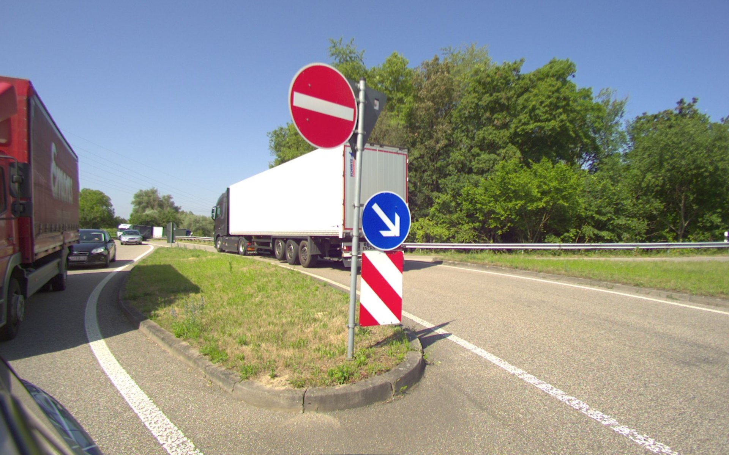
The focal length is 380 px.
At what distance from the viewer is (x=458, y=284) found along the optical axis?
987 cm

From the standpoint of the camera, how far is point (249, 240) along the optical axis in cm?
2000

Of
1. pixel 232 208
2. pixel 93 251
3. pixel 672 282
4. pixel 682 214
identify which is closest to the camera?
pixel 672 282

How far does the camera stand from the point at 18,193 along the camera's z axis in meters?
5.45

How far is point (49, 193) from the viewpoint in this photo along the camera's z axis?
692cm

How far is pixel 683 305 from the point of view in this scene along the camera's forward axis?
7.09m

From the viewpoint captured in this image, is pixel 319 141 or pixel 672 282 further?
pixel 672 282

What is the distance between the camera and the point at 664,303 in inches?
289

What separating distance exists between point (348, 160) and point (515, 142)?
93.4 feet

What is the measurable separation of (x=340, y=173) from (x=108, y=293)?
6.61 metres

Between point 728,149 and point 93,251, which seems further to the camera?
point 728,149

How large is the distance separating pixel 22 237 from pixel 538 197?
2868cm

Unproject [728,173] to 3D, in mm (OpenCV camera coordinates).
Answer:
(23902, -3348, 24491)

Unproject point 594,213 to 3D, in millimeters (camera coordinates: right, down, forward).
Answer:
(16532, -855, 26642)

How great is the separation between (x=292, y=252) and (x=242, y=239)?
27.7ft

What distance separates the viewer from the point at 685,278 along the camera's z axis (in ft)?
31.7

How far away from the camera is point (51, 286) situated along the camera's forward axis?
29.2 feet

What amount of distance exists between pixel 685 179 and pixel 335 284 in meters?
30.1

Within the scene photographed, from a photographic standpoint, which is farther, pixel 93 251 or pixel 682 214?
pixel 682 214

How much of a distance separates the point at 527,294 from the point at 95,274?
13475 mm

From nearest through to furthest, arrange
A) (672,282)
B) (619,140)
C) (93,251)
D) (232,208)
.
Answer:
(672,282) < (93,251) < (232,208) < (619,140)

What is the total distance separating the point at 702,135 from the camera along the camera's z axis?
89.1 feet

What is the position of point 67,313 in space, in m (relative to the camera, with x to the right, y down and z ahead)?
(-5.20, 1.51, 6.75)
